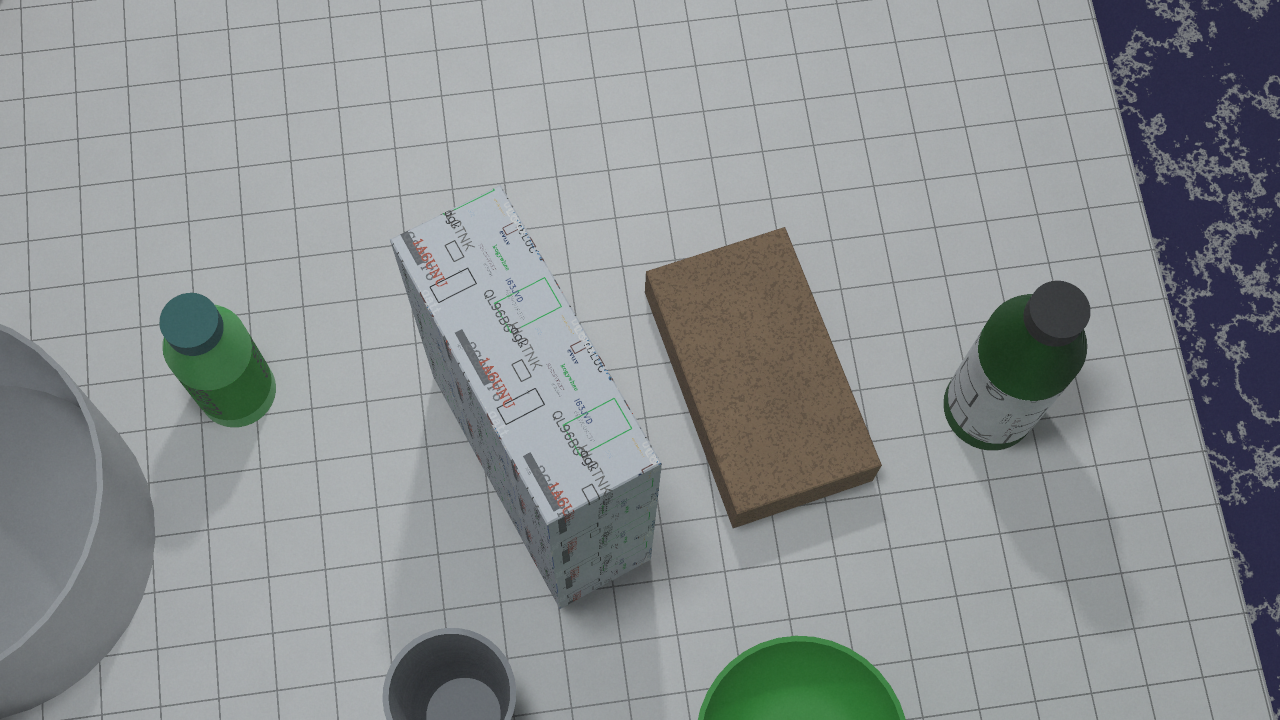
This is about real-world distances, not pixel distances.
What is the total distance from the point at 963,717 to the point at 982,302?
244mm

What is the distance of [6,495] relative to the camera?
3.141 feet

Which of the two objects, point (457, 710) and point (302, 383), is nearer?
point (457, 710)

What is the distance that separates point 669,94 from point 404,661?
39.5 cm

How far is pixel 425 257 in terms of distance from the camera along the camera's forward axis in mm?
787

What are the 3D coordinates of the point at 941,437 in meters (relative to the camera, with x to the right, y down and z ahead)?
(0.174, 0.045, 0.982)

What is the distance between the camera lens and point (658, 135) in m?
1.040

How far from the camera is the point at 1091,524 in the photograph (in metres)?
0.967

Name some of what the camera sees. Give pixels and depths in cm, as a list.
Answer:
- bottle [1018,366]: 86.3 cm

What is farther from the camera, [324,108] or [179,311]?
[324,108]

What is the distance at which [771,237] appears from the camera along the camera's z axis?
0.980 m

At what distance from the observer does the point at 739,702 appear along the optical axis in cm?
92.2

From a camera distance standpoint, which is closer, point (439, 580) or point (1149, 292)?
point (439, 580)

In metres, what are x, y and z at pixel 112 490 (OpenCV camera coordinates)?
(-0.268, 0.066, 0.866)

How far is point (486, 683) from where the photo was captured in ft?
3.035

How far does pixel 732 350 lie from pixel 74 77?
0.442 metres

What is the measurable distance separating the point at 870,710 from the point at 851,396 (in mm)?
172

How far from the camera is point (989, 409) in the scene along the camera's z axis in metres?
0.919
